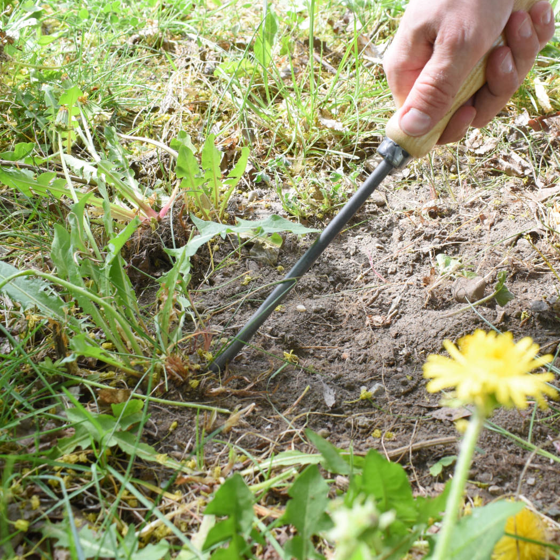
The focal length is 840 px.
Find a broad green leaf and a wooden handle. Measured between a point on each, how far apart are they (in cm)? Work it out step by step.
Broad green leaf: pixel (253, 227), depth: about 44.6 cm
Wooden handle: pixel (474, 77), depth: about 48.2 cm
Difference in the image plane: about 15.2 cm
Depth difference = 48.2 - 44.6 = 3.6 cm
Total distance = sqrt(difference in the image plane^2 + depth difference^2) = sqrt(15.2^2 + 3.6^2) = 15.6 cm
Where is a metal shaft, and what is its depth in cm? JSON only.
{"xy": [314, 250], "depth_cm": 46.8}
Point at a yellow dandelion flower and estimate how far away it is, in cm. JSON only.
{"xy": [490, 370], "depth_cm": 30.4}
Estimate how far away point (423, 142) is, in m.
0.457
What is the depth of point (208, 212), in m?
0.530
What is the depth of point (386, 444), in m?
0.420
